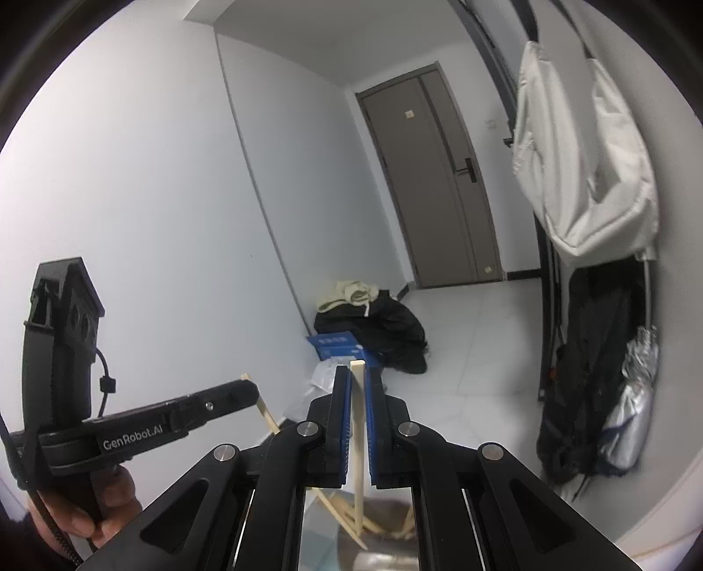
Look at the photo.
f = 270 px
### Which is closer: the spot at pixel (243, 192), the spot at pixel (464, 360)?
The spot at pixel (243, 192).

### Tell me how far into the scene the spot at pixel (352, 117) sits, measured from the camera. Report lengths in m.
~2.08 meters.

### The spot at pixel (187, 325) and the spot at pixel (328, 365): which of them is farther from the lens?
The spot at pixel (328, 365).

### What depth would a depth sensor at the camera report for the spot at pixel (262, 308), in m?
~1.21 meters.

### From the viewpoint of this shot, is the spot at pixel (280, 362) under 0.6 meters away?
No.

